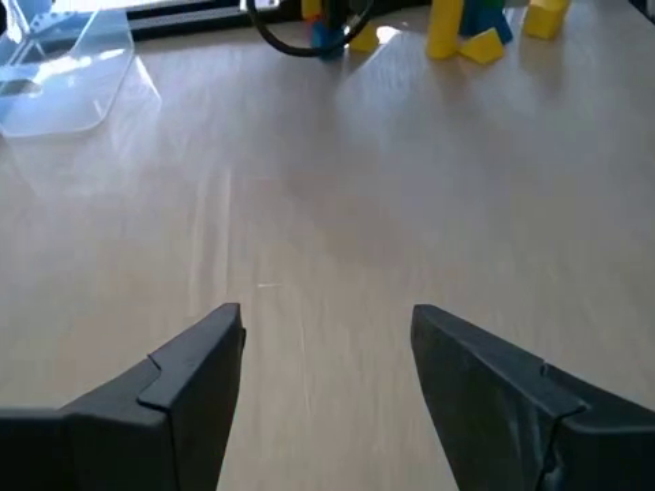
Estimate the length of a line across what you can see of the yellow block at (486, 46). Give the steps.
Real size ≈ 3.4 cm
Edge pixels: (468, 56), (499, 41)
Apparent size = √((499 − 468)² + (56 − 41)²) = 34 px
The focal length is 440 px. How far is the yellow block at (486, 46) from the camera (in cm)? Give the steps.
Distance = focal length × real size ÷ apparent size = 440 × 3.4 ÷ 34 = 44.0 cm
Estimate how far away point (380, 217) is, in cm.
34.2
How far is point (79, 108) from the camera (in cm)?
44.4
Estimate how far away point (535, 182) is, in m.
0.34
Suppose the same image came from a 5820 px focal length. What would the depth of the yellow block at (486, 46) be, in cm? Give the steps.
Distance = focal length × real size ÷ apparent size = 5820 × 3.4 ÷ 34 = 582.0 cm
